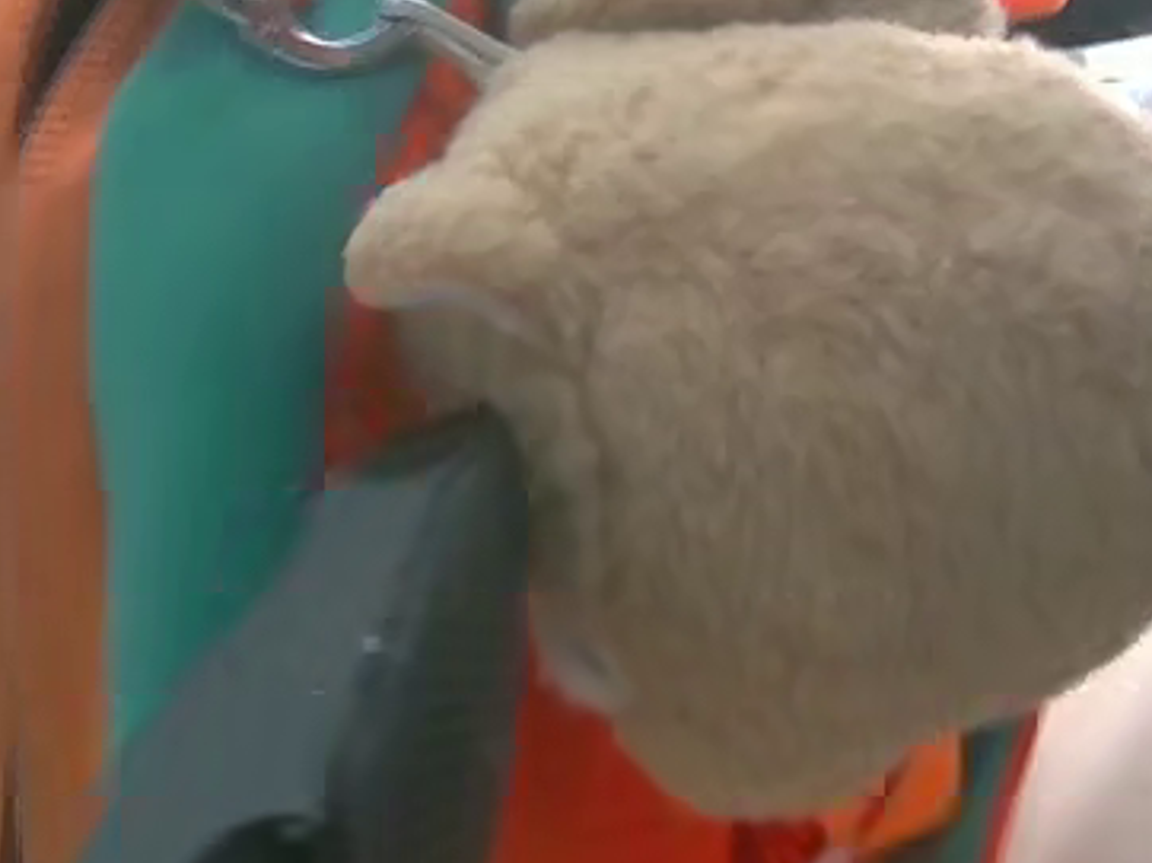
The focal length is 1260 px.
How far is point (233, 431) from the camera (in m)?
0.099
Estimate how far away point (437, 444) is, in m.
0.087
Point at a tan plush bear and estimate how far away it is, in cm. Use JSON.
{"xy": [876, 345], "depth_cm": 8.8}
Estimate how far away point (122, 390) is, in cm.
9.9
